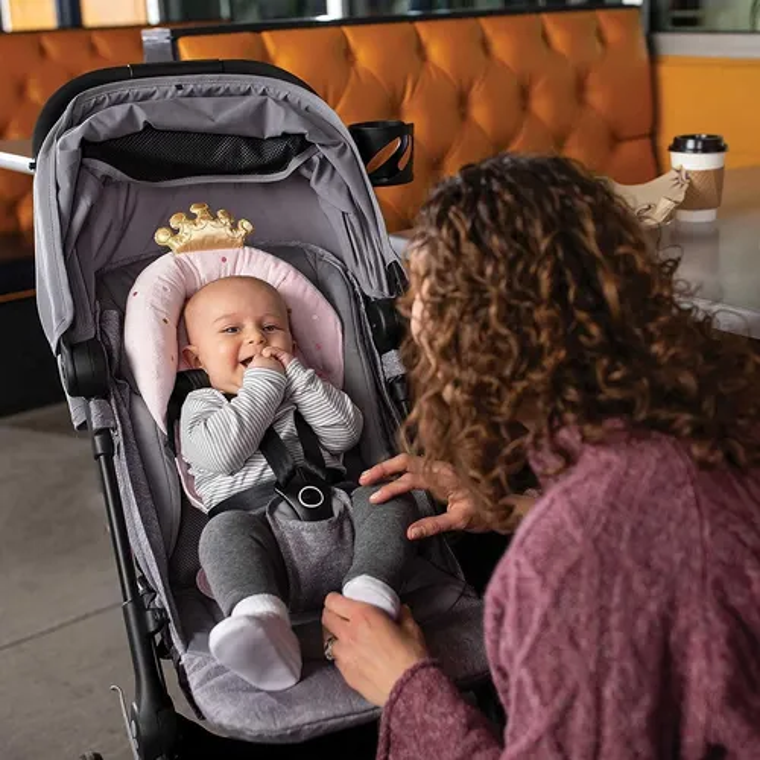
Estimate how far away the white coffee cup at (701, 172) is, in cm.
210.7
